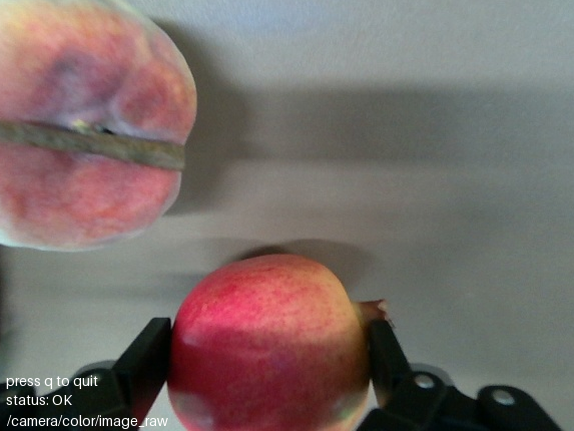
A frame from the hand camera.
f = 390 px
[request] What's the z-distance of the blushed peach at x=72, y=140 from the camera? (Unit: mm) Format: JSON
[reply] {"answer_mm": 97}
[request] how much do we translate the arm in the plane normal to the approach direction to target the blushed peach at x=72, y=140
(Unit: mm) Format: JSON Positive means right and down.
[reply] {"right_mm": -47, "down_mm": -80}
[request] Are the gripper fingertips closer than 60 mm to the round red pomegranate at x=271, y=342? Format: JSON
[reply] {"answer": true}
